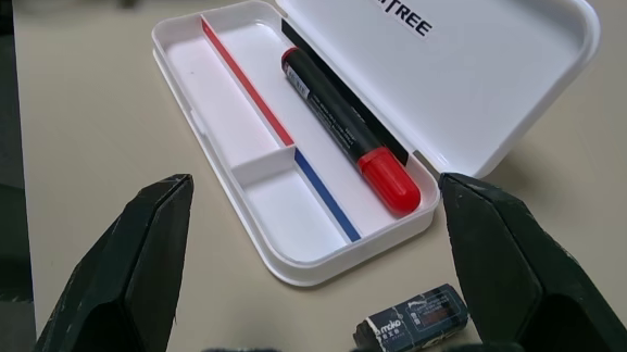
Input: the red marker near (x=350, y=122), width
Answer in meters. Just the number.
Output: 0.017
Input: depth check: the tiny dark grey block near (x=417, y=317) vs the red marker near (x=350, y=122), which is farther
Output: red marker
